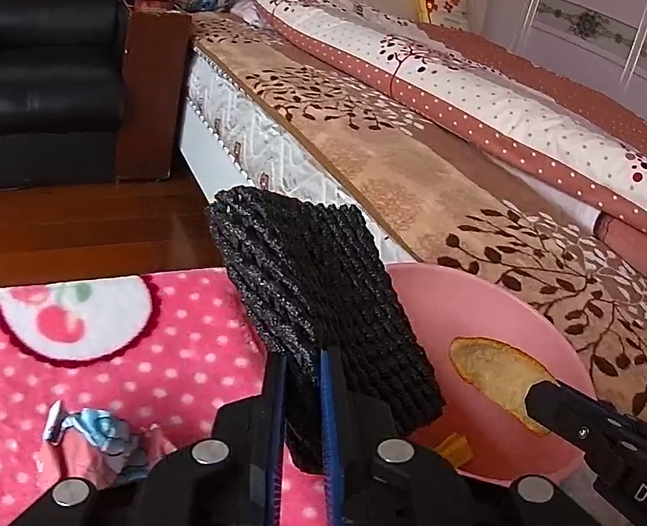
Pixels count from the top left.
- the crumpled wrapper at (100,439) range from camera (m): 0.184
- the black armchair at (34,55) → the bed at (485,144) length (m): 1.318
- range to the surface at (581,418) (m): 0.156
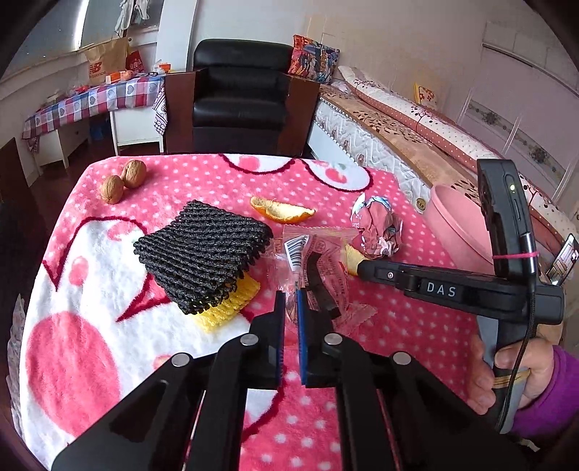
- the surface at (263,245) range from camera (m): 0.160
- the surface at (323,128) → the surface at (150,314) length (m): 1.300
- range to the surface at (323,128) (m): 1.189
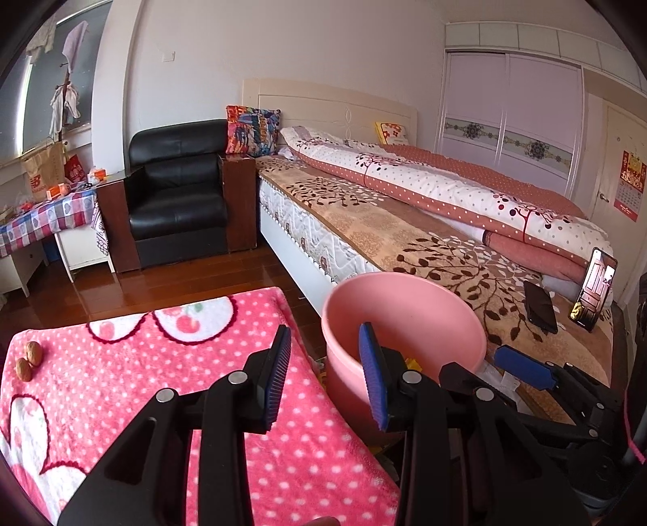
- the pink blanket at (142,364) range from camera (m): 0.224
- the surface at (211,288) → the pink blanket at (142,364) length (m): 0.965
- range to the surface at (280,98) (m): 1.552
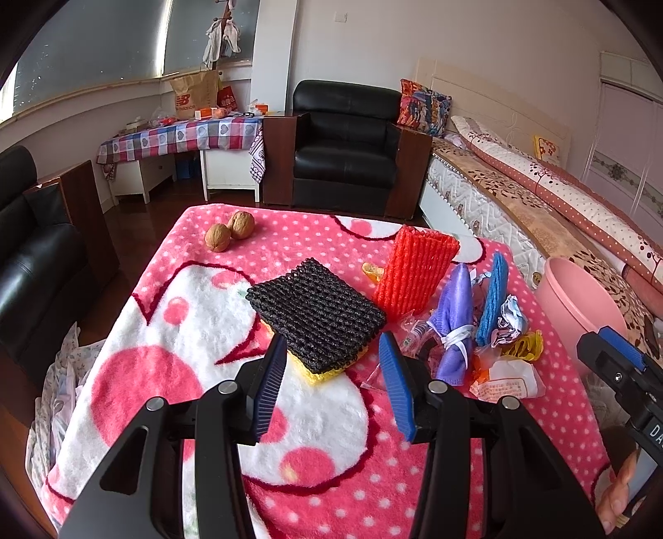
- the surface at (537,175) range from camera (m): 0.731
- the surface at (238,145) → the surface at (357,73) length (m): 1.070
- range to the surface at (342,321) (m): 0.201
